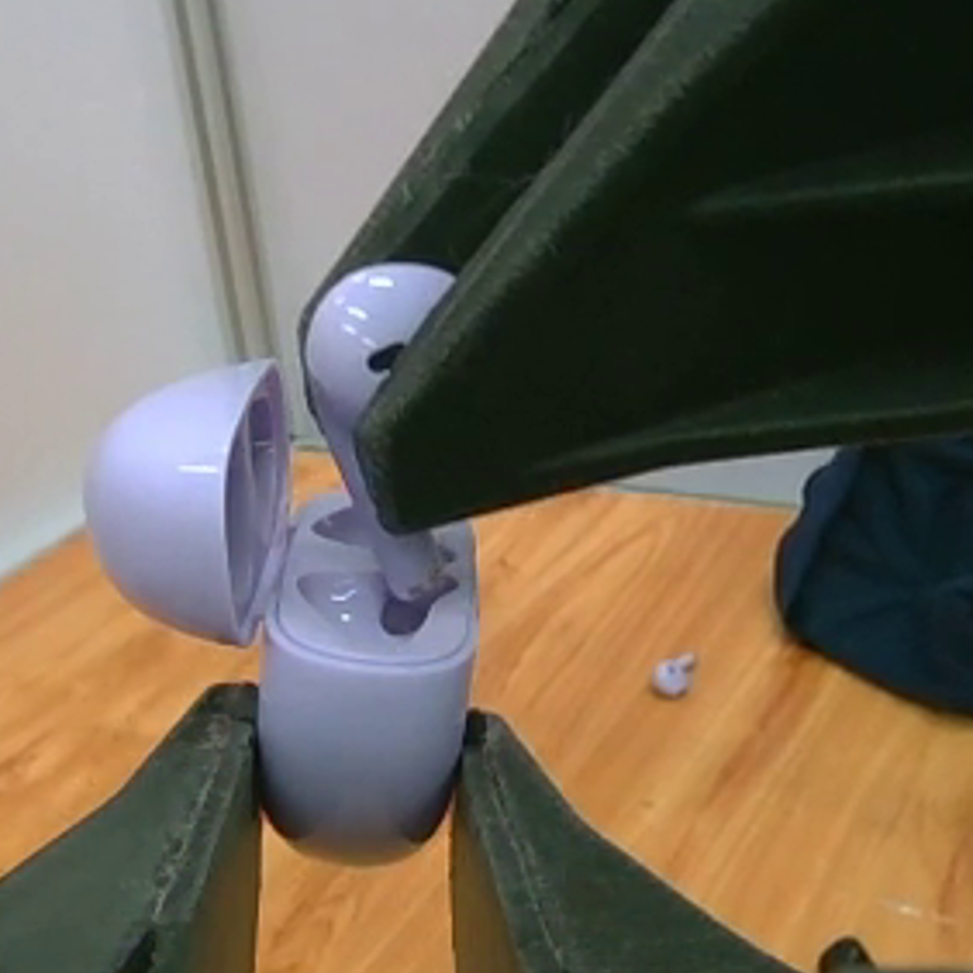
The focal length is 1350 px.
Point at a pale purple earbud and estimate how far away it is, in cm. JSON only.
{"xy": [360, 326], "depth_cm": 12.1}
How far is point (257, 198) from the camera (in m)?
0.957
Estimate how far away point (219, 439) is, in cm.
12.3
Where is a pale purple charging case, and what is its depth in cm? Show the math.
Location: (367, 677)
Edges: (178, 383), (448, 792)
Apparent span = √((448 − 178)² + (792 − 383)²) = 490 px
Physical span ≈ 4.7 cm
Depth = focal length × physical span / apparent span = 1350 × 4.7 / 490 = 12.9 cm
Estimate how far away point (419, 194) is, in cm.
12.7
